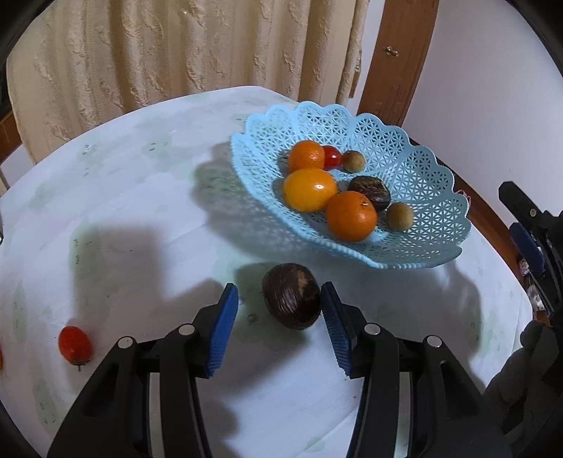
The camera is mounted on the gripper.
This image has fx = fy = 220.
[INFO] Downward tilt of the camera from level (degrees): 52°
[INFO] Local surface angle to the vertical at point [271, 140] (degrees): 41°
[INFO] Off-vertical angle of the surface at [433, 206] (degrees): 41°
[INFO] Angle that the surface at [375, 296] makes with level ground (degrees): 0°
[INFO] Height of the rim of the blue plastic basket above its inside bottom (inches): 2.0 in
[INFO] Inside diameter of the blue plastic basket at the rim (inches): 8.0 in
